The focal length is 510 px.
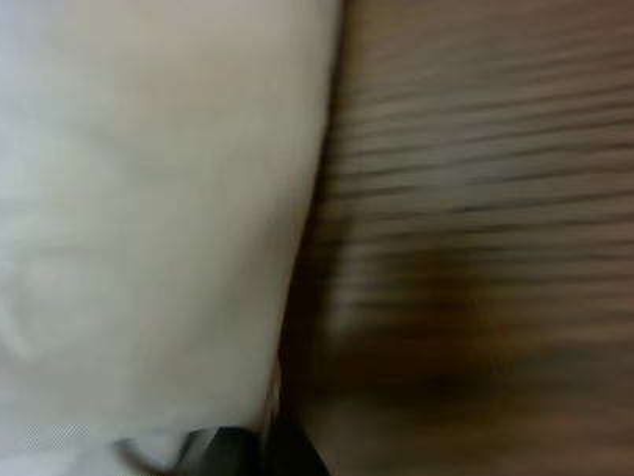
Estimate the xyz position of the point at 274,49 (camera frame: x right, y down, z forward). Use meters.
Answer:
(-0.010, -0.042, 0.115)

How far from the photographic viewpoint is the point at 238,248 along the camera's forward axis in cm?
11.3

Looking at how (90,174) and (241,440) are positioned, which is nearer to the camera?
(241,440)

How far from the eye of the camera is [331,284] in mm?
113

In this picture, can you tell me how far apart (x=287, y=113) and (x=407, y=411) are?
70 mm

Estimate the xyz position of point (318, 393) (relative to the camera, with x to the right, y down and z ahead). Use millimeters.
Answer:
(0, 35, 115)

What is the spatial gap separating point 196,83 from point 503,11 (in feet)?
0.223

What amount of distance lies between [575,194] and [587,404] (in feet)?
0.139

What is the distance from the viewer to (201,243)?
0.114 metres

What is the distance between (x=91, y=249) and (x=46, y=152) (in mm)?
28

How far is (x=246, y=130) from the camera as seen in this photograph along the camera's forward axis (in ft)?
0.376

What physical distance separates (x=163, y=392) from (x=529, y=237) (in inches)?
3.37

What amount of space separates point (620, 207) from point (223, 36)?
0.091 m

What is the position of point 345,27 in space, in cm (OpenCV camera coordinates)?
(0.6, -4.8, 11.8)

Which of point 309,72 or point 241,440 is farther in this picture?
point 309,72

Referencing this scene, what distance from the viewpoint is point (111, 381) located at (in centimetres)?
11.4

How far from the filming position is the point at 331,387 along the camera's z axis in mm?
115

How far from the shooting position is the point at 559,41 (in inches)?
4.36

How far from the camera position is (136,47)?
118 mm

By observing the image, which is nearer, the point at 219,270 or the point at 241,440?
the point at 241,440

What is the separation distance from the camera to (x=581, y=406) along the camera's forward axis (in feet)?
0.352
